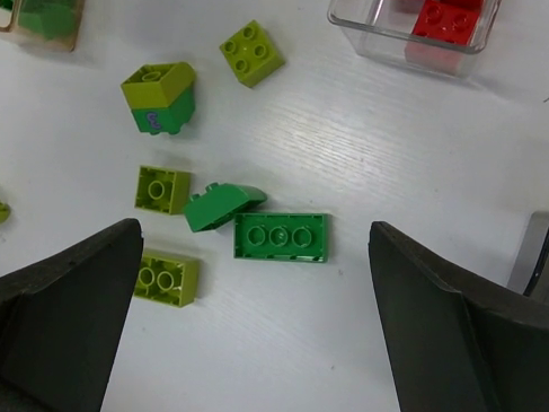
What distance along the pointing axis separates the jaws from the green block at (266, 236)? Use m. 0.079 m
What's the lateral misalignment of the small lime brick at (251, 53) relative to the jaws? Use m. Left: 0.008 m
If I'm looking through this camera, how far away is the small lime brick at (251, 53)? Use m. 0.297 m
